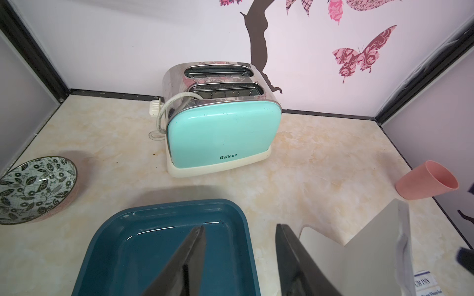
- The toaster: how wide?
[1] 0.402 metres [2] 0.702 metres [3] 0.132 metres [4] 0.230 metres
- 4
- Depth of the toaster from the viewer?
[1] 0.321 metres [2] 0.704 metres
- 1
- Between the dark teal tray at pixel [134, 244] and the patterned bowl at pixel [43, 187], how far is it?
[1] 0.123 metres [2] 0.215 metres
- 2
